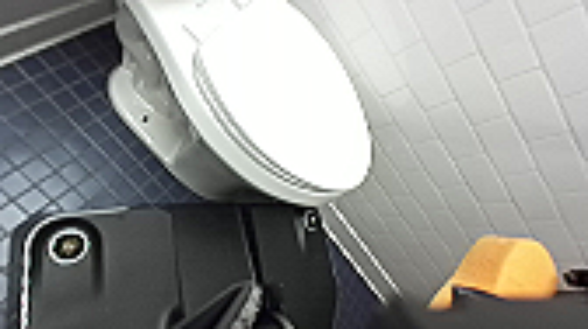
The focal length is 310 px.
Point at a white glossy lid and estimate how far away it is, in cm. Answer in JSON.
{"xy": [271, 68], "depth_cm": 62.6}
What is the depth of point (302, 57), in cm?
69.7
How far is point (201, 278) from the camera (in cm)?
65.3
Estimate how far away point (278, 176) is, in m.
0.597
